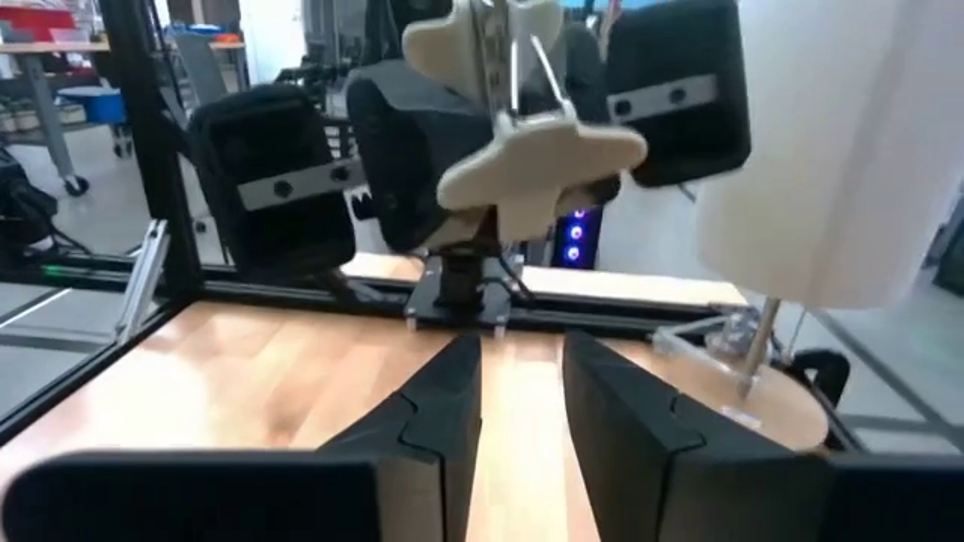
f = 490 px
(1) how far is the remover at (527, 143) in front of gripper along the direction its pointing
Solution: Approximately 0.025 meters.
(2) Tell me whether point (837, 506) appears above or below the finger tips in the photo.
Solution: Below.
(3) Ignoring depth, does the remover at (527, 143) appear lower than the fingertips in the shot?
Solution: No.
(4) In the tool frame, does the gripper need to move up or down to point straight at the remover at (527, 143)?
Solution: Up.
